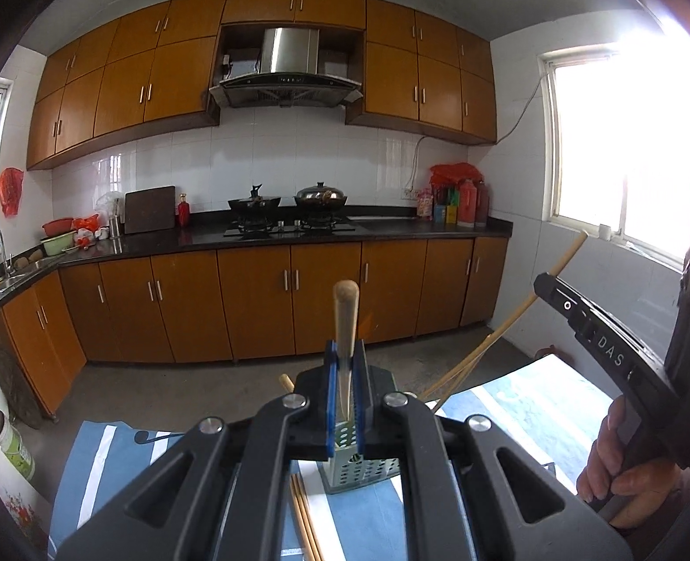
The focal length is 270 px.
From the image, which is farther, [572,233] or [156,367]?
[156,367]

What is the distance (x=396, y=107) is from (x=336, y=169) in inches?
23.93

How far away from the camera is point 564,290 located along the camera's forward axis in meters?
0.142

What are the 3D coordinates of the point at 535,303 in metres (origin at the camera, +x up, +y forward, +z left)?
(-0.153, 1.503, -1.299)

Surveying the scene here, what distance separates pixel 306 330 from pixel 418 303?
0.712 meters

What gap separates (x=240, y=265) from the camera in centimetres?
126.4

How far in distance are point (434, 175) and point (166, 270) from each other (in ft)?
6.294

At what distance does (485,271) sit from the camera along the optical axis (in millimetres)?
1722

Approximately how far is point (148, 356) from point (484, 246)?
7.423ft

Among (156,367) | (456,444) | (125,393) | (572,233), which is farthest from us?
(156,367)

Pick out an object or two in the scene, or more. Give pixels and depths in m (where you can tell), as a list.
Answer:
- long wooden chopstick (345, 329)
- blue-and-white striped tablecloth (512, 417): 0.421 m

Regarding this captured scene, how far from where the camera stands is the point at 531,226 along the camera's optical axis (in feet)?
4.893

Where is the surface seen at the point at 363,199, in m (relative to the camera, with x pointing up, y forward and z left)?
(0.586, 1.898, -0.131)

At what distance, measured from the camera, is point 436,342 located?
177.3cm

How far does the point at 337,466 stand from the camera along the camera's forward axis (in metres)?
0.268

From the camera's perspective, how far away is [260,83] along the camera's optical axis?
108.8 centimetres

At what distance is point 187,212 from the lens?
1520 millimetres

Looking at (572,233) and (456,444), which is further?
(572,233)
